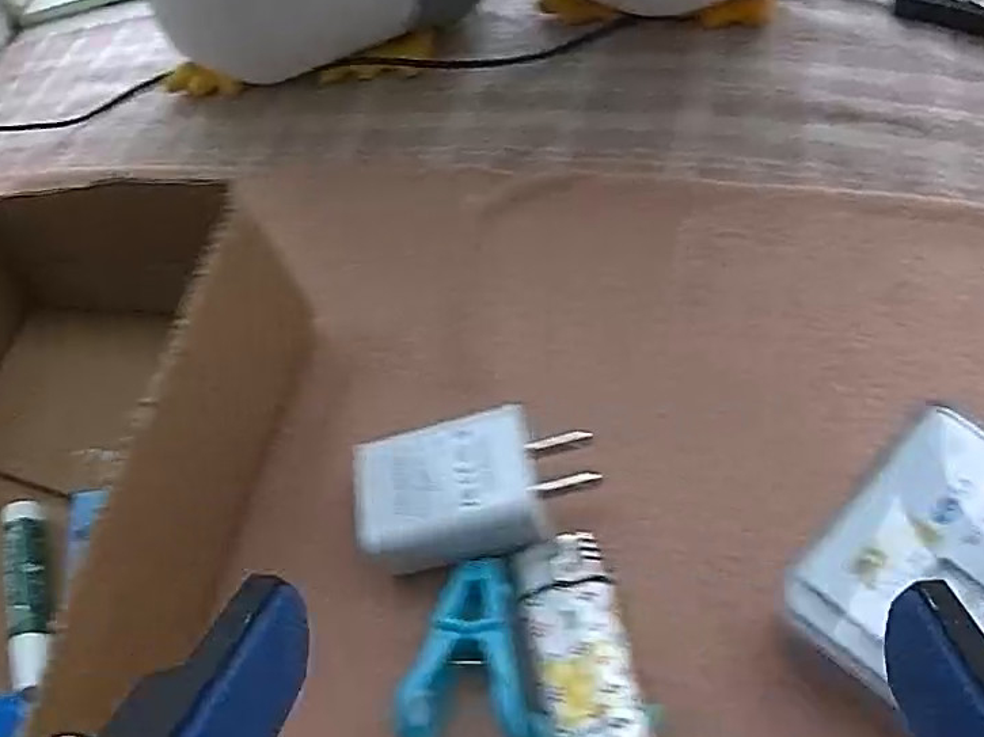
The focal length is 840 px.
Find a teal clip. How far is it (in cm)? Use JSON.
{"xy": [471, 627], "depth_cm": 20.1}
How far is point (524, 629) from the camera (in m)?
0.207
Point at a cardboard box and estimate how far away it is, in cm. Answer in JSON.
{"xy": [117, 333], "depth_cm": 29.4}
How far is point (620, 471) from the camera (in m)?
0.234
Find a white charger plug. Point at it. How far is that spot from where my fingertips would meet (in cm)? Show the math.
Where the fingertips would meet: pixel (600, 590), depth ≈ 12.9 cm
White charger plug: pixel (449, 493), depth ≈ 21.3 cm
Ahead = object depth − fingertip depth = 21.3 − 12.9 = 8.4 cm
Right of the fingertips ≈ -3.8 cm
Down from the fingertips ≈ -0.2 cm
Total distance = √(ahead² + right² + down²) = √(8.4² + (-3.8)² + (-0.2)²) = 9.2 cm
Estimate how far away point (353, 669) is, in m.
0.212
